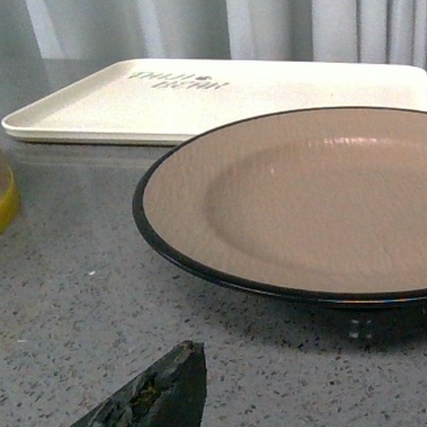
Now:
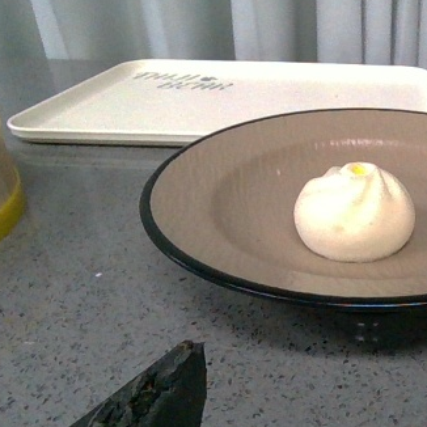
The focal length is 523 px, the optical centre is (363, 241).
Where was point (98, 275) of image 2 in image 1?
[92, 273]
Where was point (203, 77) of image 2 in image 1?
[198, 77]
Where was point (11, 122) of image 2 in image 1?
[5, 121]
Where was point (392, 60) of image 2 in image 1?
[387, 59]
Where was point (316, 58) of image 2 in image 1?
[312, 57]
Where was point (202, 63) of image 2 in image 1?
[197, 62]
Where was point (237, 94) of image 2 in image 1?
[232, 93]
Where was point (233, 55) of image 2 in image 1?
[229, 55]
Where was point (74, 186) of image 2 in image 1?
[68, 185]
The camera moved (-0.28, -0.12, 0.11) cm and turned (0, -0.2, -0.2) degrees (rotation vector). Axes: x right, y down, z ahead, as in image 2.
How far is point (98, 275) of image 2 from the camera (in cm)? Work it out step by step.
In image 1: (92, 273)
Lens distortion: small
Corrected for the turn = (92, 273) rotated by (0, 0.2, 0.2) degrees = (94, 272)
Disparity in x = 94 - 98 = -4 px, too small to triangulate
Estimated depth ≈ 27.3 cm
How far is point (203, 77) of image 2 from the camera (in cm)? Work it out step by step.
In image 1: (198, 77)
Lens distortion: small
Corrected for the turn = (198, 77) rotated by (0, 0.2, 0.2) degrees = (201, 77)
Disparity in x = 201 - 203 = -2 px, too small to triangulate
Estimated depth ≈ 63.3 cm
